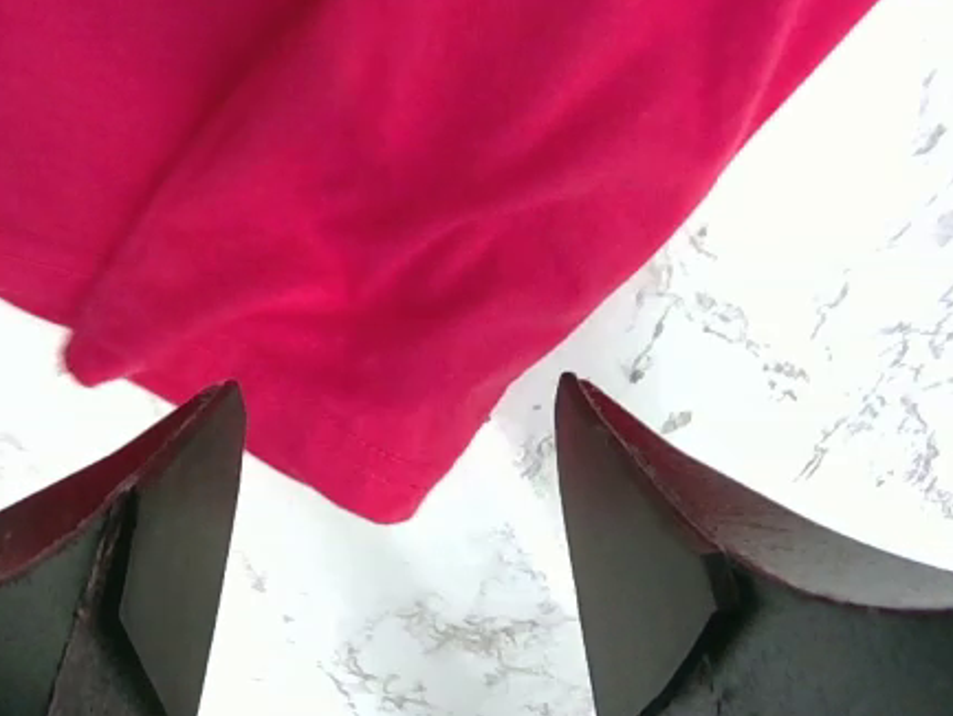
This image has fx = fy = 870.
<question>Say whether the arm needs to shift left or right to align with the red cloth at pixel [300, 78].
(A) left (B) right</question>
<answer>(A)</answer>
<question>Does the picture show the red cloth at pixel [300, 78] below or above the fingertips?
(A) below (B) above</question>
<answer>(B)</answer>
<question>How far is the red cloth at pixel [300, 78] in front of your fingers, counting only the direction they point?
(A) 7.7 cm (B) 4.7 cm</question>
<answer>(A)</answer>
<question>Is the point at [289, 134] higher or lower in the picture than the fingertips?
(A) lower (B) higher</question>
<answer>(B)</answer>
